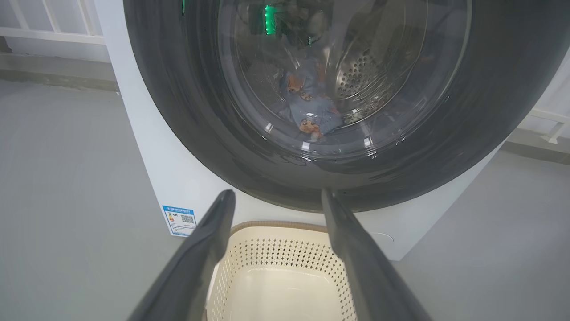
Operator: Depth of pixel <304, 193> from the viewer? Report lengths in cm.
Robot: 35.9 cm
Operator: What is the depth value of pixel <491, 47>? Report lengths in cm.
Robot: 22.3 cm
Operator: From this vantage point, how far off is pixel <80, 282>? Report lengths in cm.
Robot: 42.7 cm
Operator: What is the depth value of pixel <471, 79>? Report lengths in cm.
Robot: 24.7 cm
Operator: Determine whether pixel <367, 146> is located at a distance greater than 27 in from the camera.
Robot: No
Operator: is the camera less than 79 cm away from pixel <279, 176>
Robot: Yes
